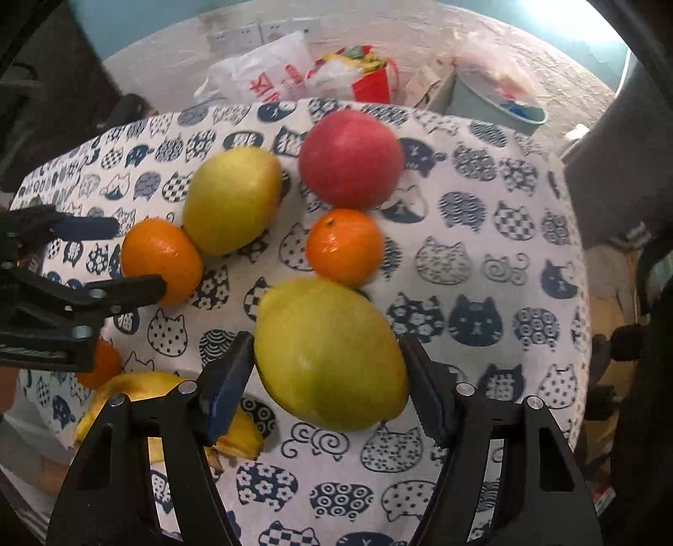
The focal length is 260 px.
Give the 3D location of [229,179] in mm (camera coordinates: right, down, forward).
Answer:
(-58, -56, 142)

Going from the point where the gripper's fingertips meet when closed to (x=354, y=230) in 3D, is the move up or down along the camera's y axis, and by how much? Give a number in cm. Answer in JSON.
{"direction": "up", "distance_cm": 5.9}

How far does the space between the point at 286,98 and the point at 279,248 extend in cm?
55.5

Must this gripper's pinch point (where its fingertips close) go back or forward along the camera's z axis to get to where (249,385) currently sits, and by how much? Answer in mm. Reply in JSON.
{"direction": "forward", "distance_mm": 31}

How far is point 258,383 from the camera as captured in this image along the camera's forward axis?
0.160 m

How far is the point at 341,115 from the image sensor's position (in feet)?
0.458

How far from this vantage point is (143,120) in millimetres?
228

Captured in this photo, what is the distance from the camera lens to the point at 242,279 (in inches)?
7.28

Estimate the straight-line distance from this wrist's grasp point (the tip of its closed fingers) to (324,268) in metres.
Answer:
0.044

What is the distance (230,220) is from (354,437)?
15.5 centimetres

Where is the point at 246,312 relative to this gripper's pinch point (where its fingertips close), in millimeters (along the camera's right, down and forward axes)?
(-57, -8, 48)

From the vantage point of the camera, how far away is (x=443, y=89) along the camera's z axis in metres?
0.452

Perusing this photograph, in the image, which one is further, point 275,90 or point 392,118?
point 275,90

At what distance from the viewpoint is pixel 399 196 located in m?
0.191

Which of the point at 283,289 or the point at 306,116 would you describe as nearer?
the point at 283,289

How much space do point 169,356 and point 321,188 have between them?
16.7 centimetres

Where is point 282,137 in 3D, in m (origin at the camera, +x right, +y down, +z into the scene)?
(-0.037, -0.116, 0.201)

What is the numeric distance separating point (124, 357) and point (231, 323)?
0.371 ft

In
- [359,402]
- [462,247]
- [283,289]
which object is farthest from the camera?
[462,247]

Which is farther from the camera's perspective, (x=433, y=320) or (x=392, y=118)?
(x=392, y=118)

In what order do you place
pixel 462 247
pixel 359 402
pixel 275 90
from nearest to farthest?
pixel 359 402, pixel 462 247, pixel 275 90

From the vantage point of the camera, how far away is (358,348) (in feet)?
0.282

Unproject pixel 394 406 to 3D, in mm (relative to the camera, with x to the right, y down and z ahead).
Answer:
(26, 50, 85)

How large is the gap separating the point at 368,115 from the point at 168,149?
215mm

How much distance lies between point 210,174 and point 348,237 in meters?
0.096

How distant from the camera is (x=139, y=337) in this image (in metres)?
0.172

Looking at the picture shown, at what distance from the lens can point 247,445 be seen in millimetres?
118
